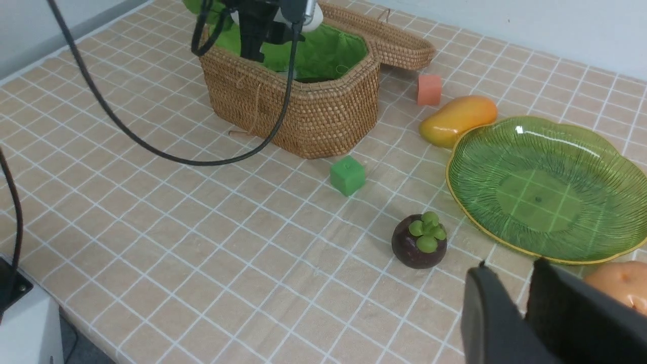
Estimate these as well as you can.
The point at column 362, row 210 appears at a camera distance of 61.3 cm.
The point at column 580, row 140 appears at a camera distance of 63.8 cm.
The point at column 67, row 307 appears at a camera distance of 53.5 cm.
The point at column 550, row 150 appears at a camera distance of 65.2 cm.
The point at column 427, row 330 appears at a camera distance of 49.9 cm.
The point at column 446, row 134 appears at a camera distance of 66.5 cm.
